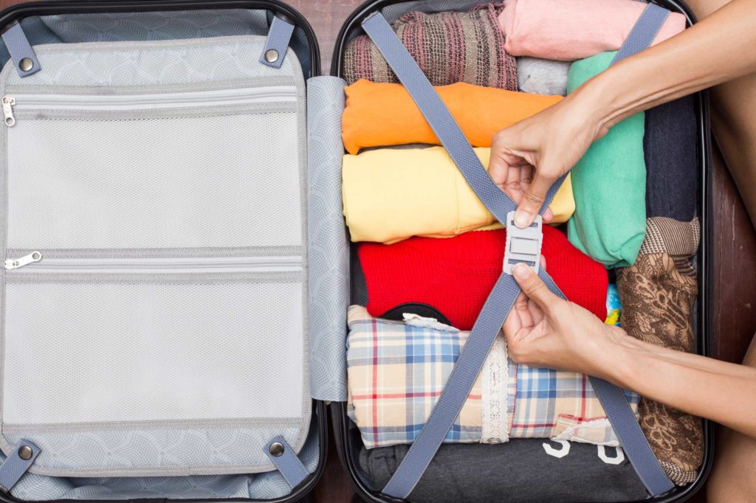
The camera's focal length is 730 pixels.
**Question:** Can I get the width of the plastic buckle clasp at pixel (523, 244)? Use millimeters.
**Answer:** roughly 31 millimetres

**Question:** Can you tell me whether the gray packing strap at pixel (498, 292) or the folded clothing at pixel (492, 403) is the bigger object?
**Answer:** the gray packing strap

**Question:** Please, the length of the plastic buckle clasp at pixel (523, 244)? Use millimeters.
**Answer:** roughly 57 millimetres

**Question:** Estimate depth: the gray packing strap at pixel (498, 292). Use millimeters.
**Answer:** roughly 655 millimetres

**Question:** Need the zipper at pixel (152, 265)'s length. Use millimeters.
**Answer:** roughly 279 millimetres

